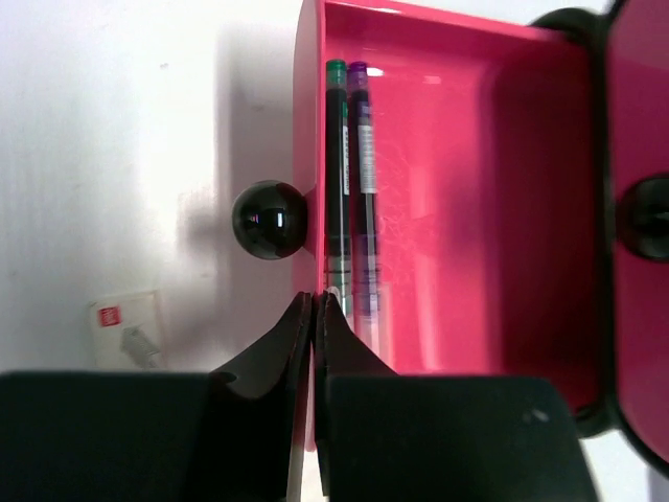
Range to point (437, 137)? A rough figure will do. ~20 cm
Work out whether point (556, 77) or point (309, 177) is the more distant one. Point (556, 77)
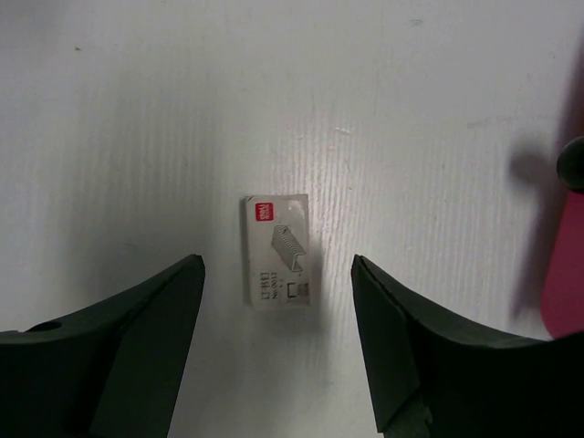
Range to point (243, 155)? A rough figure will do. ~18 cm
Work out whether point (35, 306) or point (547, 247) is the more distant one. Point (547, 247)
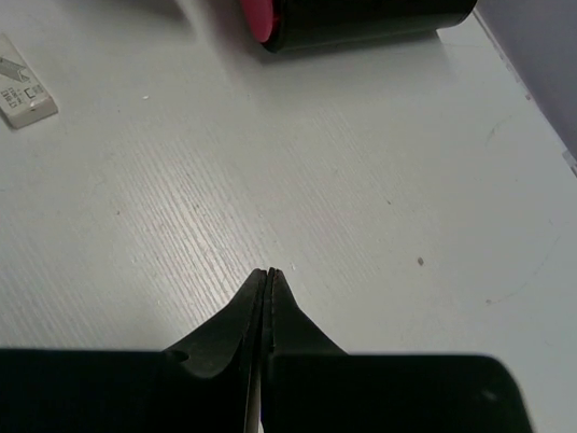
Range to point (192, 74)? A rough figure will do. ~33 cm
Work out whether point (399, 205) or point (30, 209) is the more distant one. Point (399, 205)
